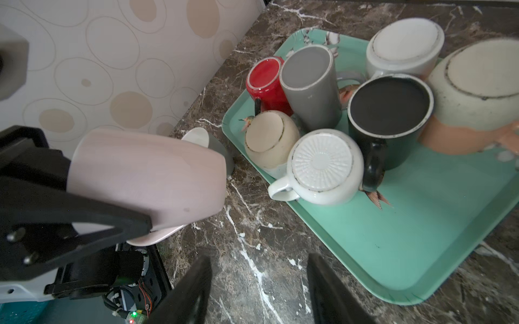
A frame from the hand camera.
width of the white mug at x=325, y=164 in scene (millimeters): 88
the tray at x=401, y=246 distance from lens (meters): 0.228
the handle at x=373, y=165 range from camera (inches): 7.9
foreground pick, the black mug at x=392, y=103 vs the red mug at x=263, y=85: black mug
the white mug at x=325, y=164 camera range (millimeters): 219
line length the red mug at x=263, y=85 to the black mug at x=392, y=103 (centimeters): 19.3
